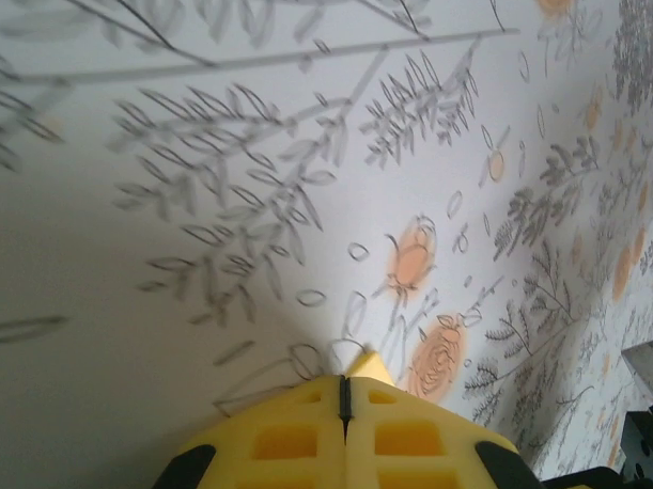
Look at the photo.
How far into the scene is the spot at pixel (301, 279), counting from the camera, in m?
0.084 metres
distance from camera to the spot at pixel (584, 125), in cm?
17.8 centimetres
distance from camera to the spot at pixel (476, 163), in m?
0.122 metres
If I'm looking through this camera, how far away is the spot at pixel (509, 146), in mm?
134 millimetres
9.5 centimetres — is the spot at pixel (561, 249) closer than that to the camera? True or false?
False
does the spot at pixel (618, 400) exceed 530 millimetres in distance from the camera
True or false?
False
